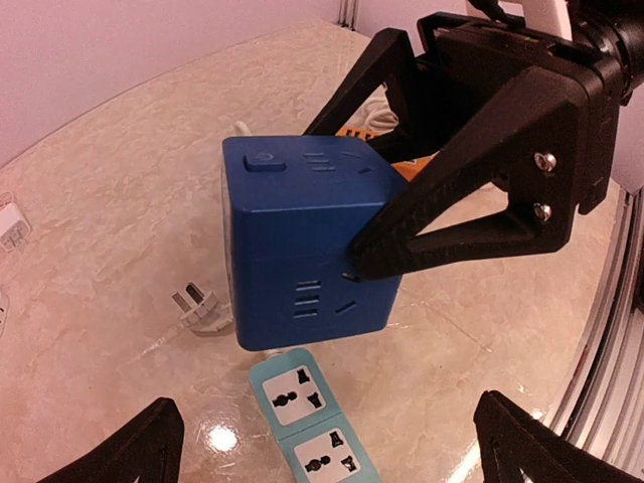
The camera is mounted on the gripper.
Input: In standard image coordinates, where y grows downward, which of the teal power strip or the blue cube @ (x=303, y=193) has the larger y value?
Output: the teal power strip
Input: Is the sign of range_to(the teal power strip) minus range_to(the blue cube @ (x=303, y=193)) negative or positive?
Output: positive
Input: Relative to the teal power strip, does the blue cube @ (x=303, y=193) belong to the background or the foreground of the shot?
Output: the foreground
